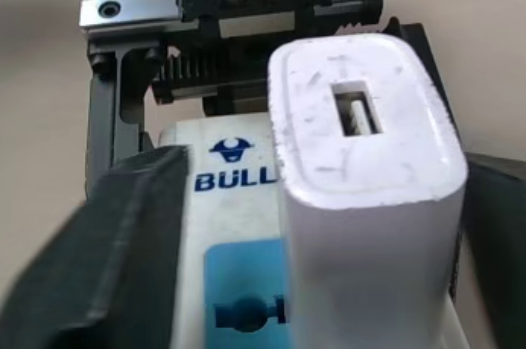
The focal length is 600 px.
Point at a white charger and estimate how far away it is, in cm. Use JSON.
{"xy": [362, 201], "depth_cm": 7.6}
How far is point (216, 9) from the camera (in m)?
0.143
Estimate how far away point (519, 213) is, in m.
0.080
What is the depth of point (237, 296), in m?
0.107
